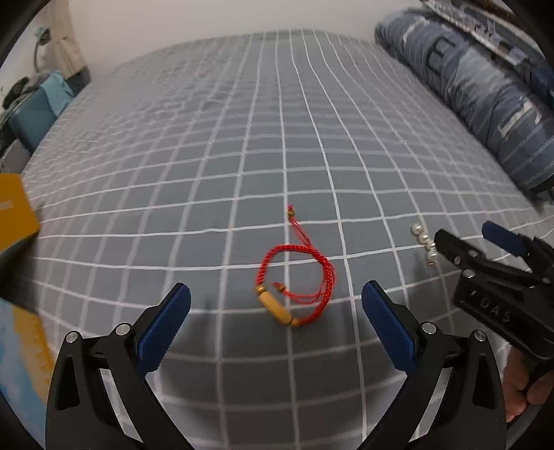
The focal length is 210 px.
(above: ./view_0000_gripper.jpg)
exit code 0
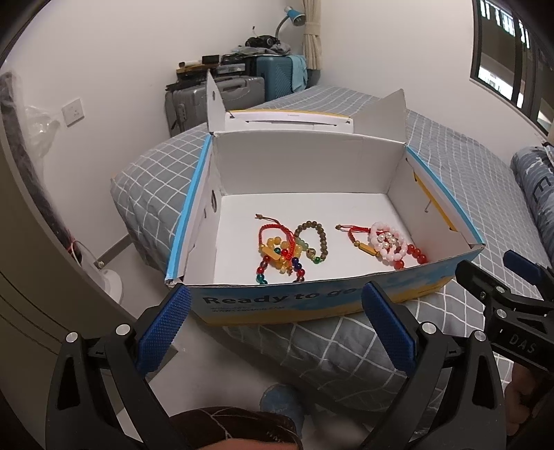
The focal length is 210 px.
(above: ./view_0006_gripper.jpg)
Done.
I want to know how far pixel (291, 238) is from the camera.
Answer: 29.2 centimeters
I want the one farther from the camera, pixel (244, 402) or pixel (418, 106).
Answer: pixel (418, 106)
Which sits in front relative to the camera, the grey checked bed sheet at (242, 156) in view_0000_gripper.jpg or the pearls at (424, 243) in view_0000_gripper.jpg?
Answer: the pearls
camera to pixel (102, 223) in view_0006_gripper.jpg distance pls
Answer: 77.2 centimeters
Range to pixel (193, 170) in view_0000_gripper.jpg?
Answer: 23.4 centimeters
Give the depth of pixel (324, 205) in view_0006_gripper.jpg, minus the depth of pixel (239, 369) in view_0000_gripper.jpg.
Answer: 23.4 centimeters
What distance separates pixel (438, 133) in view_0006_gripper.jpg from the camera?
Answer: 79.8 centimeters
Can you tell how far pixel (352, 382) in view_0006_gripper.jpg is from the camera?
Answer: 22.2 centimeters
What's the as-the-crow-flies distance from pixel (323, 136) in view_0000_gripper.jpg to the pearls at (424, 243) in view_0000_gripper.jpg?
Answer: 19.2 centimeters
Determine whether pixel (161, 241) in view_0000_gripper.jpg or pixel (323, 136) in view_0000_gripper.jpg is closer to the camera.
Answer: pixel (161, 241) in view_0000_gripper.jpg
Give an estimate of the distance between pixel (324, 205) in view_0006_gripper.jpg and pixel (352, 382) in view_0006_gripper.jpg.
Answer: 28.4 centimeters
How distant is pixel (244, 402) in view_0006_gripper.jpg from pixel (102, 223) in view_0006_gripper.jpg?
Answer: 97.9 centimeters
